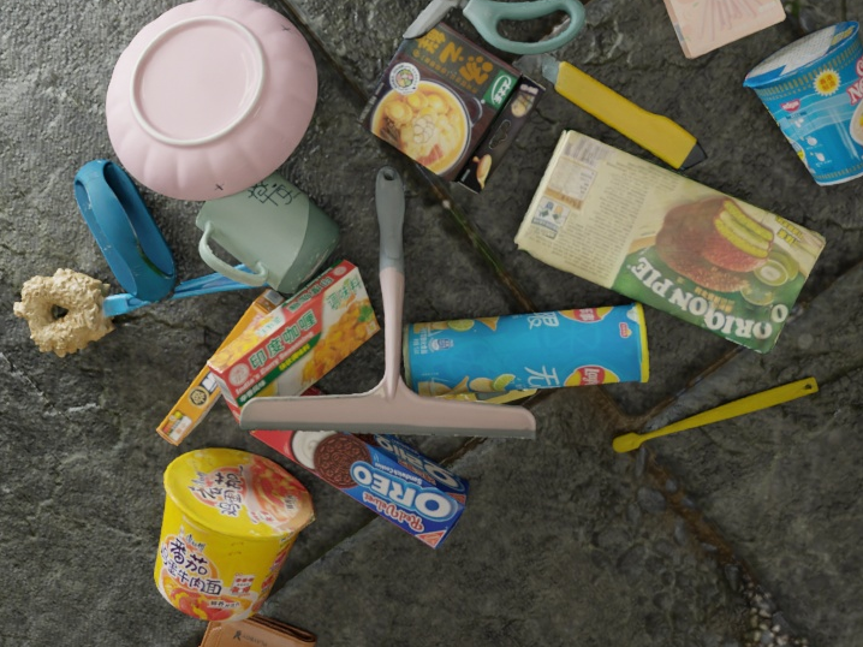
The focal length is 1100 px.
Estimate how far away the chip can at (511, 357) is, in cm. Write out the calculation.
Opposite edges: (403, 364), (647, 342)
Physical size parallel to the image plane ≈ 21.8 cm
Size in pixels = √((647 - 403)² + (364 - 342)²) = 245 px
Depth = focal length · physical size / size in pixels = 1100 · 21.8 / 245 = 97.9 cm
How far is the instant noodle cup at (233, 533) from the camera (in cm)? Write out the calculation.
Opposite edges: (233, 449), (233, 620)
Physical size parallel to the image plane ≈ 15.8 cm
Size in pixels = 620 - 449 = 171 px
Depth = focal length · physical size / size in pixels = 1100 · 15.8 / 171 = 101.6 cm
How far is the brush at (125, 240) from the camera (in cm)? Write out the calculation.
Opposite edges: (86, 163), (162, 300)
Physical size parallel to the image plane ≈ 14.0 cm
Size in pixels = √((162 - 86)² + (300 - 163)²) = 157 px
Depth = focal length · physical size / size in pixels = 1100 · 14.0 / 157 = 98.1 cm
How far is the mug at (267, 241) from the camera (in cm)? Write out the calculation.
Opposite edges: (204, 202), (302, 286)
Physical size parallel to the image plane ≈ 11.4 cm
Size in pixels = √((302 - 204)² + (286 - 202)²) = 129 px
Depth = focal length · physical size / size in pixels = 1100 · 11.4 / 129 = 97.2 cm
